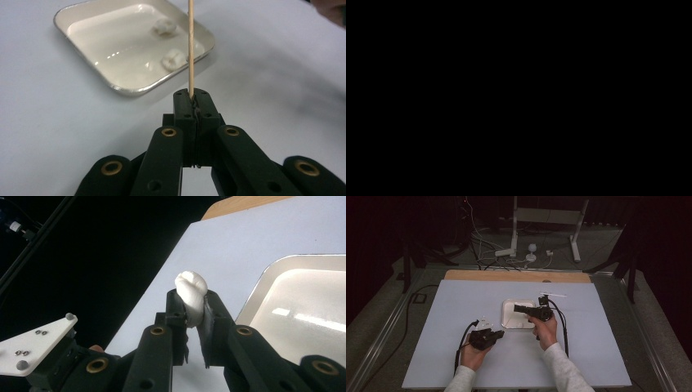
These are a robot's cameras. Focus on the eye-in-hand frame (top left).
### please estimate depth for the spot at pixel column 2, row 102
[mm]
152 mm

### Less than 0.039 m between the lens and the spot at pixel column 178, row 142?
no

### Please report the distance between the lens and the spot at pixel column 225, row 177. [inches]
2.7 in

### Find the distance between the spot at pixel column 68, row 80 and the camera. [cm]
17.5 cm

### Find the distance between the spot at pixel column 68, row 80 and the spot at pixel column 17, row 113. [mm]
49 mm

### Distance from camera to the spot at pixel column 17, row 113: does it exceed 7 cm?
yes

